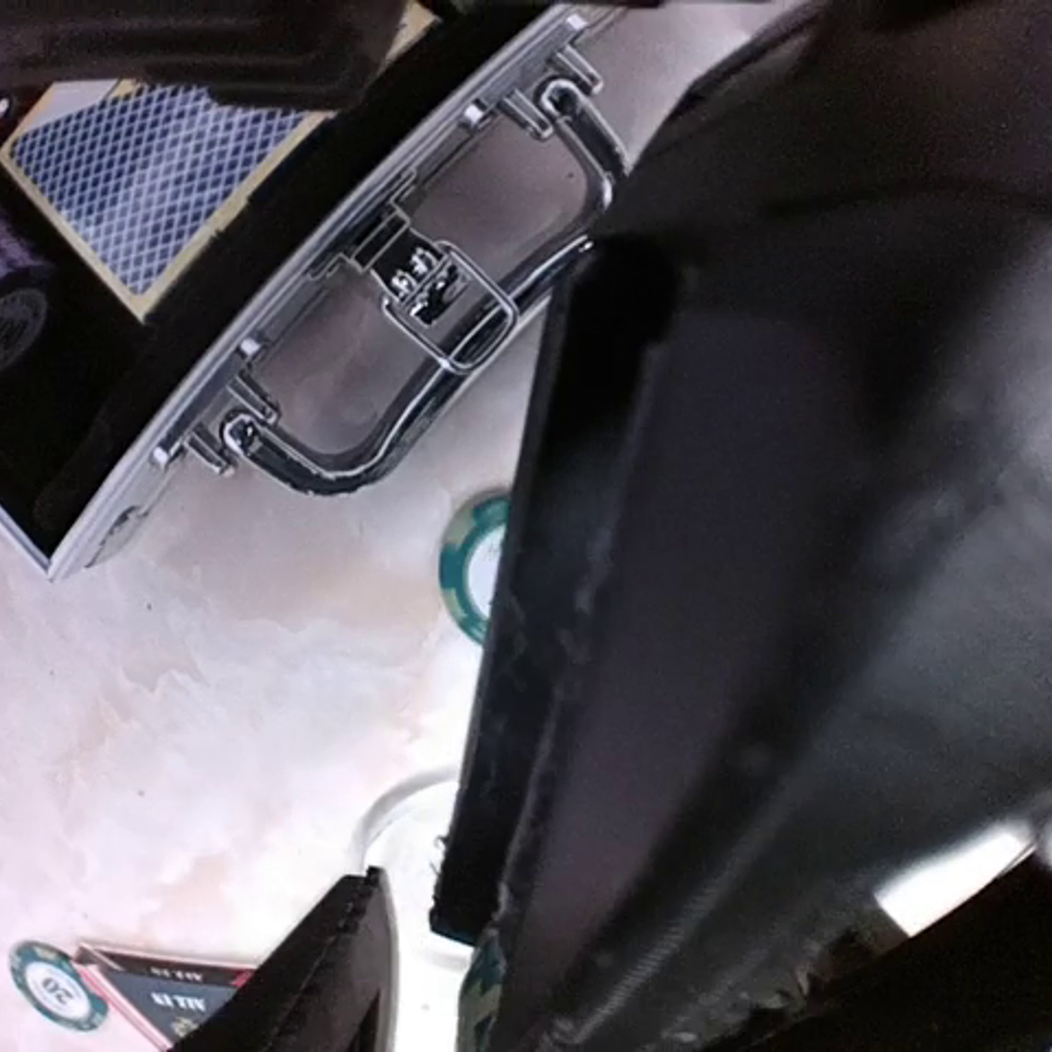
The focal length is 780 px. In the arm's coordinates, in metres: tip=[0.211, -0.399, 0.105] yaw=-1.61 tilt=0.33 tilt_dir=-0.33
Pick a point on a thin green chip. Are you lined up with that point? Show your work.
Thin green chip: pixel (470, 564)
Where the gripper would land: (548, 681)
Offset right in the picture ≈ -0.017 m
Offset up in the picture ≈ 0.030 m
Picture right, in the arm's axes = (cos(yaw), sin(yaw)) = (cos(-1.61), sin(-1.61)) = (-0.039, -0.999)
Picture up, in the arm's axes = (-sin(yaw), cos(yaw)) = (0.999, -0.039)
Move = offset right × picture right + offset up × picture up = -0.017 × (-0.039, -0.999) + 0.030 × (0.999, -0.039) = (0.031, 0.016) m
Target = tip + move = (0.211, -0.399) + (0.031, 0.016) = (0.242, -0.383) m
Distance to move = √(0.031² + 0.016²) = 0.035 m
Lined up (within 0.02 m)? 0.035 ≥ 0.02, so no
